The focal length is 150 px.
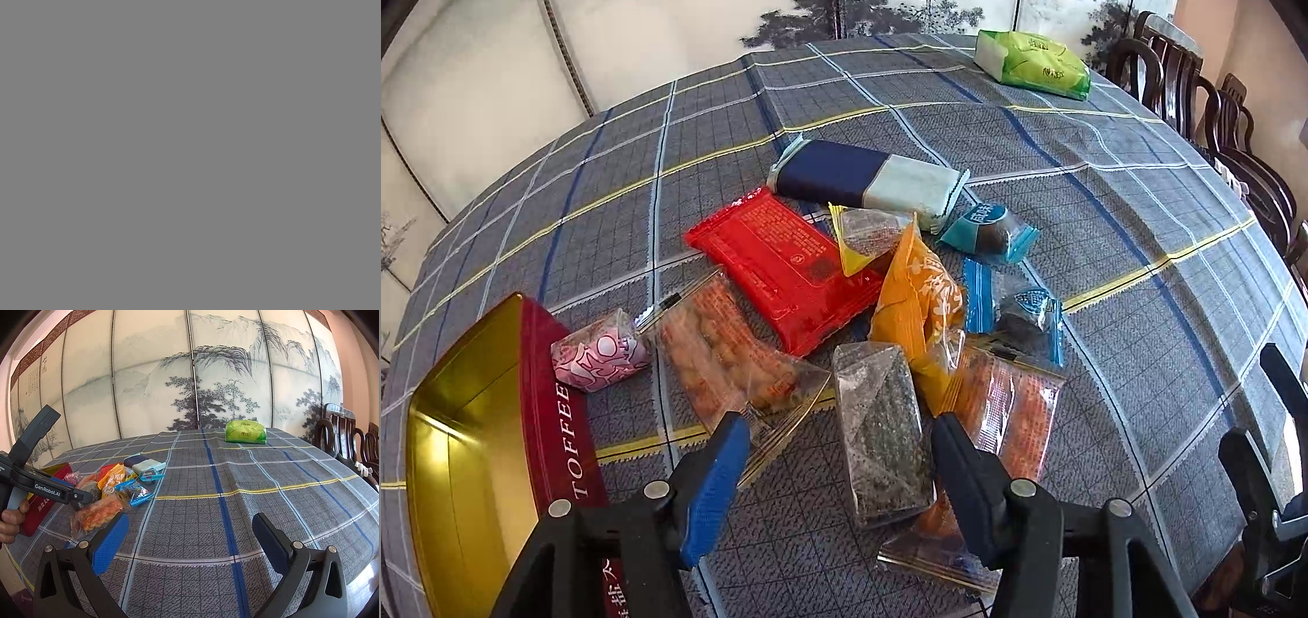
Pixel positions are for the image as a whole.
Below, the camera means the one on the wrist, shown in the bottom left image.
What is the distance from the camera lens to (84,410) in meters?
0.749

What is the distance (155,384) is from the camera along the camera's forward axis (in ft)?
2.283

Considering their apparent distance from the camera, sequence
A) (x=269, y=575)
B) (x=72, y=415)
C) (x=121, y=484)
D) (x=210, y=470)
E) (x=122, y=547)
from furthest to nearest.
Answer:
(x=72, y=415), (x=210, y=470), (x=121, y=484), (x=122, y=547), (x=269, y=575)

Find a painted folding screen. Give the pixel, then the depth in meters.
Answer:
[190,371], 0.659 meters

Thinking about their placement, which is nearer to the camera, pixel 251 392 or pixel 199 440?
pixel 199 440

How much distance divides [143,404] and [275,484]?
78.7 centimetres

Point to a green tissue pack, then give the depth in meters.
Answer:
(245, 431), 0.420 meters

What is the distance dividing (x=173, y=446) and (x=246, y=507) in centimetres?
33.2

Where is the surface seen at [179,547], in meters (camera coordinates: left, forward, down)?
(0.012, 0.141, 0.081)

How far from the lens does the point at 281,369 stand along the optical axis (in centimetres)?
63.4

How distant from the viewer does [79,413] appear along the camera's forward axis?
75.8 centimetres

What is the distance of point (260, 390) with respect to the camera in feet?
2.352

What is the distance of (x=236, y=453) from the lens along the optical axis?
35.5cm

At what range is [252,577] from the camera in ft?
0.318

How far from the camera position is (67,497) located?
122 millimetres

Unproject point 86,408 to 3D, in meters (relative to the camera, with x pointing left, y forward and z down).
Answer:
(0.703, 0.745, -0.426)

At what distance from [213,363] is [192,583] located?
2.899 ft

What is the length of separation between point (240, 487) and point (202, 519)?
0.293 ft

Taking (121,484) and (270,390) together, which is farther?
(270,390)
